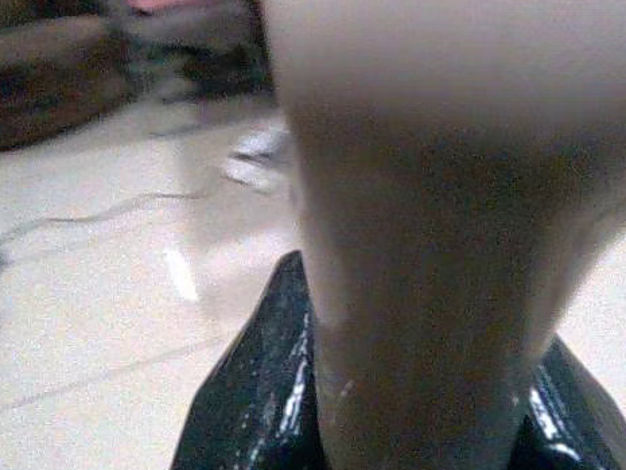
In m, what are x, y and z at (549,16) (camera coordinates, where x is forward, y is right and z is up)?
(0.050, 0.022, 0.021)

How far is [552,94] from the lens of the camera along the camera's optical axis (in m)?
0.05

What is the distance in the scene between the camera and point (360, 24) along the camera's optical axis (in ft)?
0.17

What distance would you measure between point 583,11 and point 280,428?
50 mm

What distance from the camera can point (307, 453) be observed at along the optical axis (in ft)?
0.18

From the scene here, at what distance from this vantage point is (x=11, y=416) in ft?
3.19

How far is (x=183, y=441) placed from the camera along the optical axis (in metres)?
0.06

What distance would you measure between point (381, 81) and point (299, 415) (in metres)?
0.04

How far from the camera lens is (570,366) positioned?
6.2 centimetres

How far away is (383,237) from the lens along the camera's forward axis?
0.184ft

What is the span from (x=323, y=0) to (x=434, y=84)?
0.01 meters

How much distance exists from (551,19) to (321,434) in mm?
48

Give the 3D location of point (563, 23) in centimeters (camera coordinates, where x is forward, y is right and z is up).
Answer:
(5.0, 2.4, 2.0)

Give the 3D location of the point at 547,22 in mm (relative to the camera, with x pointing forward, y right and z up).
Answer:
(50, 22, 20)

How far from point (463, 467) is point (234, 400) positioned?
0.03 meters

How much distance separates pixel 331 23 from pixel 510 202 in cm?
2.5

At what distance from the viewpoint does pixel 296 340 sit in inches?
2.45

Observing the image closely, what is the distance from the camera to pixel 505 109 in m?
0.05
